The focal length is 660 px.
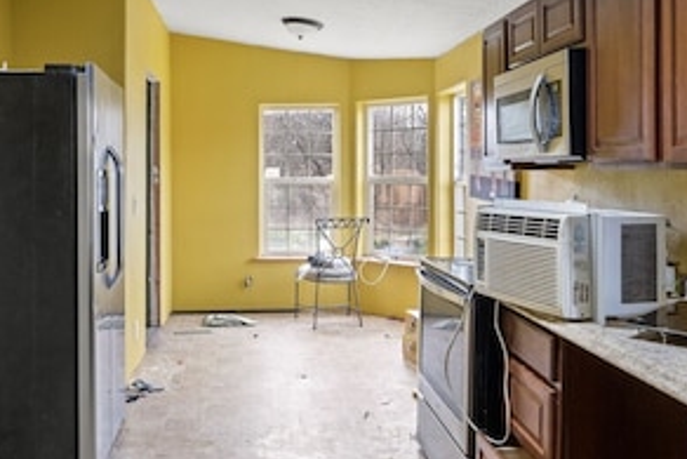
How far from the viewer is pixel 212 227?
6.00 m

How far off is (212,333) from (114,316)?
7.89 ft

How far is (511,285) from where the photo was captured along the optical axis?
90.0 inches

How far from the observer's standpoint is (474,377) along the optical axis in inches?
99.9

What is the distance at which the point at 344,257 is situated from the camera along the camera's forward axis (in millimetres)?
6077

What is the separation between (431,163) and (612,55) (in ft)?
11.7

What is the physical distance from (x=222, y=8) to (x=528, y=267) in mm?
3369

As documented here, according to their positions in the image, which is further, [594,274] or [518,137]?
[518,137]

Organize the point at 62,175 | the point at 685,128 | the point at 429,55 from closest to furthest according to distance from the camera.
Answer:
the point at 685,128 < the point at 62,175 < the point at 429,55

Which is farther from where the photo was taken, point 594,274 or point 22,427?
point 22,427

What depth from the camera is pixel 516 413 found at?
2382mm

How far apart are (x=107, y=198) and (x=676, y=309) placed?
2120mm

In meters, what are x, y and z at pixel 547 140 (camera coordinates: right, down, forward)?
(0.75, -0.35, 2.61)

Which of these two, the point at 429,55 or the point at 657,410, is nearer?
the point at 657,410

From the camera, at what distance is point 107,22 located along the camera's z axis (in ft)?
12.2

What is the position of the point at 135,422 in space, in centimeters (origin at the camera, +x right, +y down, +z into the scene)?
(-110, 99, 342)

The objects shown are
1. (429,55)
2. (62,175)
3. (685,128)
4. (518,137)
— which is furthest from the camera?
(429,55)

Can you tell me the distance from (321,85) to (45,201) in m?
3.90

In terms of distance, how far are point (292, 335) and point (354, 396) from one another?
146 centimetres

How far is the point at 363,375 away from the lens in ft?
14.2

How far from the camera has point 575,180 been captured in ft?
11.4

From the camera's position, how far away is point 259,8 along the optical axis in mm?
4551

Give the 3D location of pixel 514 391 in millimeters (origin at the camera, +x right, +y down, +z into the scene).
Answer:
(556, 539, 2391)
